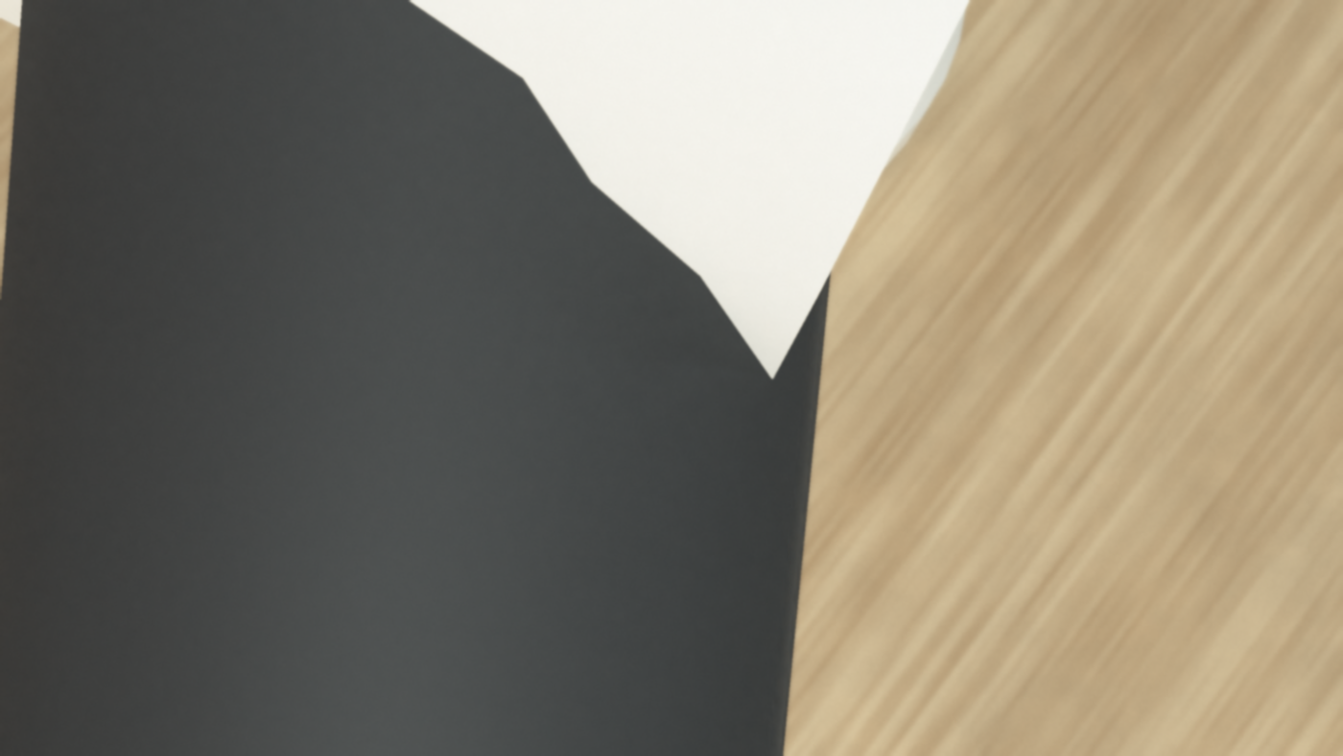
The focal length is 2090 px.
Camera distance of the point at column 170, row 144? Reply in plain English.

The depth is 166 mm.

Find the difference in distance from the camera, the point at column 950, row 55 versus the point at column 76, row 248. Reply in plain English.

387 mm.

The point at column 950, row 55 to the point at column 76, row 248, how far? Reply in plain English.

That's roughly 413 mm.

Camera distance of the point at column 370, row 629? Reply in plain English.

The camera is 165 mm from the point at column 370, row 629.

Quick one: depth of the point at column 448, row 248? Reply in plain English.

Its depth is about 163 mm.

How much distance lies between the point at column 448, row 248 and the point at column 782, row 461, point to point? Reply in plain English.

About 39 mm.

